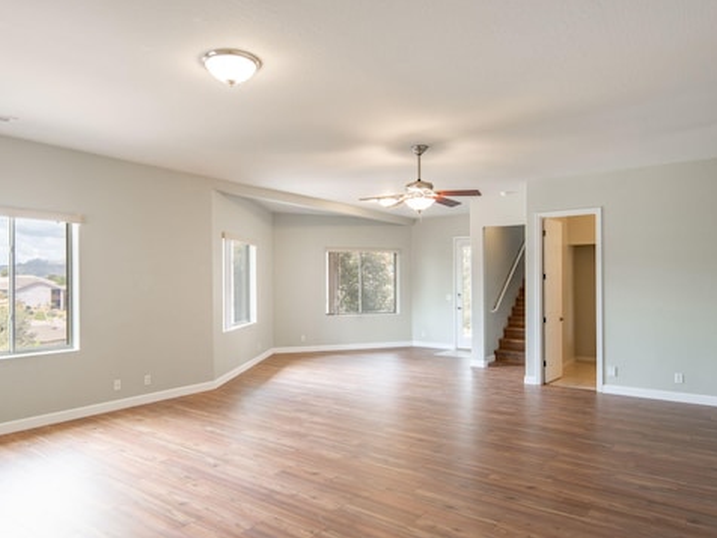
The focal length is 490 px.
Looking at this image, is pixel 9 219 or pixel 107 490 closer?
pixel 107 490

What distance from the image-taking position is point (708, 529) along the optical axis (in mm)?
2878

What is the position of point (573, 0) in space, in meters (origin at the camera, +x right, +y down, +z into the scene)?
(1.04, -1.31, 2.49)

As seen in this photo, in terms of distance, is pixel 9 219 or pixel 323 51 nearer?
pixel 323 51

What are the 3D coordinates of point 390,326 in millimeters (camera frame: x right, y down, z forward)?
(679, 1244, 10534)

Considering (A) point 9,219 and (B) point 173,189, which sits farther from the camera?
(B) point 173,189

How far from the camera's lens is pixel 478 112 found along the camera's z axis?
13.3ft

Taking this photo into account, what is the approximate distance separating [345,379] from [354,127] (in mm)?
4017

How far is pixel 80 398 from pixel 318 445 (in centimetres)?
270

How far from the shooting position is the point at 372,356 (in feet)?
30.3

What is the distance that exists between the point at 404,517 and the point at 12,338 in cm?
408

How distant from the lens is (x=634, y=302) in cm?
616

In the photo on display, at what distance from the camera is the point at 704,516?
305 cm

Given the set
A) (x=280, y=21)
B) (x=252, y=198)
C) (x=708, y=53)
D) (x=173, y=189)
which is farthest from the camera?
(x=252, y=198)

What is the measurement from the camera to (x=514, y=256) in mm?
9882

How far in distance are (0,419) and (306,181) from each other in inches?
175

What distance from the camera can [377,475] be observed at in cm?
356

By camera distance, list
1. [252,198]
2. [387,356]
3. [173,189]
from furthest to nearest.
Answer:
1. [387,356]
2. [252,198]
3. [173,189]

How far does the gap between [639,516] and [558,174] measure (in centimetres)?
445

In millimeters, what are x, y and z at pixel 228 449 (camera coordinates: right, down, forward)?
(-1116, 1545, 4038)

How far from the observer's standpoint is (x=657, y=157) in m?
5.69

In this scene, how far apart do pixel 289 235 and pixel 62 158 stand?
5063 millimetres

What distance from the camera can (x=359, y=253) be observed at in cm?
1029
